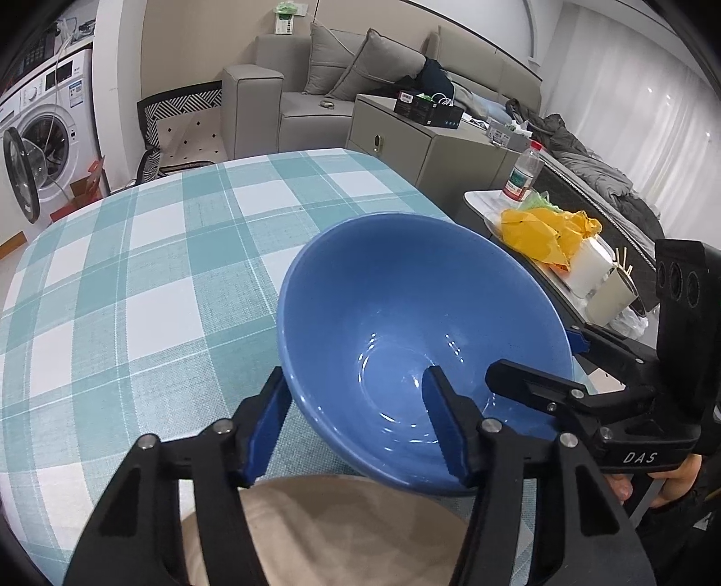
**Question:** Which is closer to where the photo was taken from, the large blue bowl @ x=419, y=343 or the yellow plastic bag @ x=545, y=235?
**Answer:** large blue bowl

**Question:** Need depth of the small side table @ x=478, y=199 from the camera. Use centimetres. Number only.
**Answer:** 68.2

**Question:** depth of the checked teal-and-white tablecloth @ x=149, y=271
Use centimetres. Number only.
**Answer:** 22.5

